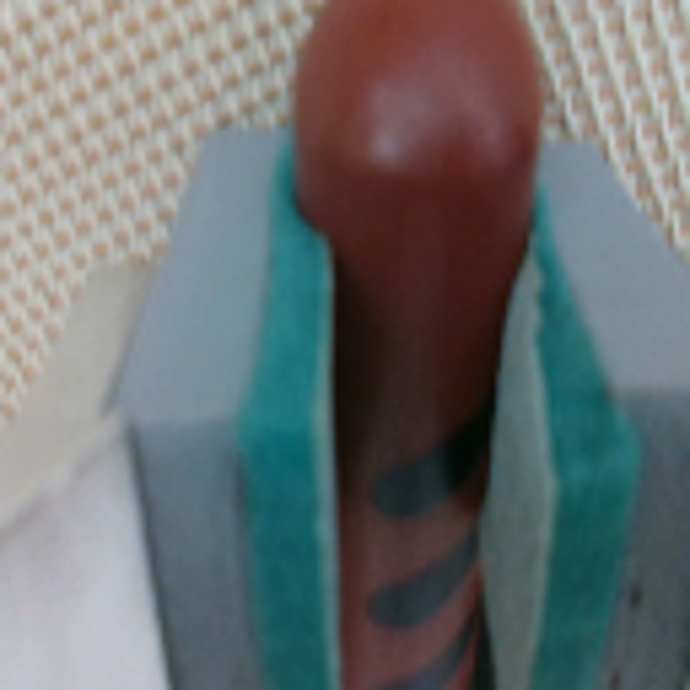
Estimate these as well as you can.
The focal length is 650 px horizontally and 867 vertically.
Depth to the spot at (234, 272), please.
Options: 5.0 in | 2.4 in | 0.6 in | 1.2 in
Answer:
2.4 in
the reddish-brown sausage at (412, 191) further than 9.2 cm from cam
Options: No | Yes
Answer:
No
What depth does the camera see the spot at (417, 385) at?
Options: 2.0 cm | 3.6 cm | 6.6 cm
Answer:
6.6 cm
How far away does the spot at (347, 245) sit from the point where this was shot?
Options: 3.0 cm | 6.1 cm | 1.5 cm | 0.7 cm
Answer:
6.1 cm
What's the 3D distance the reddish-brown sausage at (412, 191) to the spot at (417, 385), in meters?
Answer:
0.016 m
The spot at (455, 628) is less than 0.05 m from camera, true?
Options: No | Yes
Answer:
No
